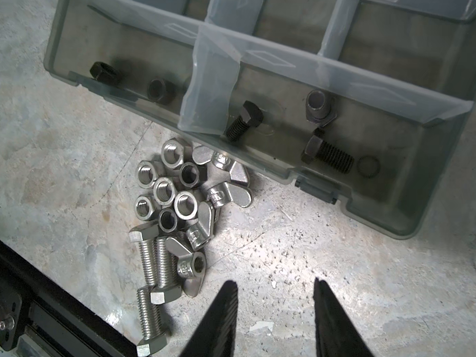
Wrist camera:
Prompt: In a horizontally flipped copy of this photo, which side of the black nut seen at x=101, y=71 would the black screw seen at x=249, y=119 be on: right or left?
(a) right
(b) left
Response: (b)

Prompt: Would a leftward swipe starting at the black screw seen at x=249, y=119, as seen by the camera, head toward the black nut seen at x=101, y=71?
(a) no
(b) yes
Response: (b)

